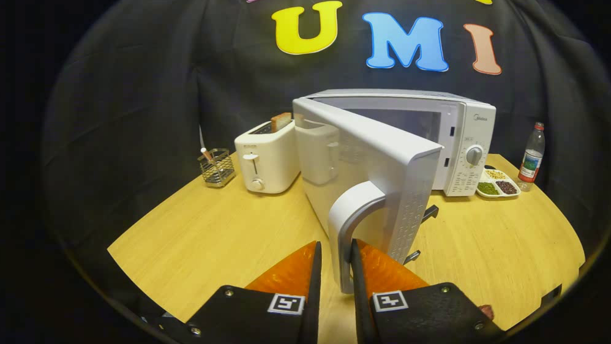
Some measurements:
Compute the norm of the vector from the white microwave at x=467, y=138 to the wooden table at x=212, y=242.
About 0.549 meters
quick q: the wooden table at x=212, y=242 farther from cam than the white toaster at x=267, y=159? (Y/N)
N
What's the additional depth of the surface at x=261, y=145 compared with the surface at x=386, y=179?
About 0.322 meters
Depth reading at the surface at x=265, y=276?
About 0.097 meters
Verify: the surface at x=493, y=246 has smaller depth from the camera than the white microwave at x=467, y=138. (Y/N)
Y
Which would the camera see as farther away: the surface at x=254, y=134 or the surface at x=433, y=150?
The surface at x=254, y=134
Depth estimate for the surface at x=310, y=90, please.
About 0.780 meters
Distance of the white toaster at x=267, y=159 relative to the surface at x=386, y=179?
About 0.369 meters
